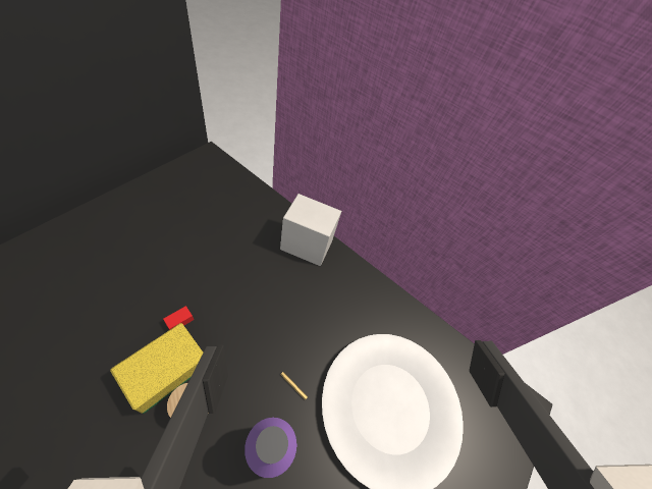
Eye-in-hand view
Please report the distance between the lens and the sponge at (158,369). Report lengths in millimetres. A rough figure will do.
380

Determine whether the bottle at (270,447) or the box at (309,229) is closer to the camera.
bottle

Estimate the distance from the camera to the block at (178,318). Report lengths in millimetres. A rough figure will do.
439

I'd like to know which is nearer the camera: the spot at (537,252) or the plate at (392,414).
plate at (392,414)

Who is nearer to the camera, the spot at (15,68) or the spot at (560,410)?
spot at (15,68)

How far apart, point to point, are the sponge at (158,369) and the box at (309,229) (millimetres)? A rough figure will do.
262

